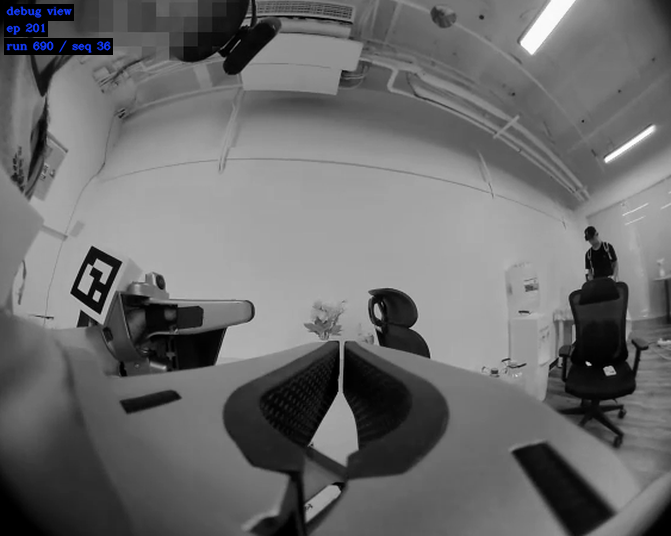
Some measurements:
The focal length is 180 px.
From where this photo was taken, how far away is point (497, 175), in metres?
That's 1.58 meters.
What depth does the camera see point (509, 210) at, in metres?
Approximately 1.49 meters.
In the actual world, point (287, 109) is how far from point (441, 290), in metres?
About 2.10 meters apart.
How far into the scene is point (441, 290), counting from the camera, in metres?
It's roughly 1.18 meters from the lens.
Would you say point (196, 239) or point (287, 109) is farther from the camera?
Farther: point (287, 109)
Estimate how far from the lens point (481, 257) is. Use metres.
The depth is 1.29 meters.
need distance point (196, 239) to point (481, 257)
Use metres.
Best guess: 2.21 meters.
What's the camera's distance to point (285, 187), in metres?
Depth: 1.17 meters.
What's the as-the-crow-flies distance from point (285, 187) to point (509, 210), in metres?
Roughly 2.38 meters in a straight line.
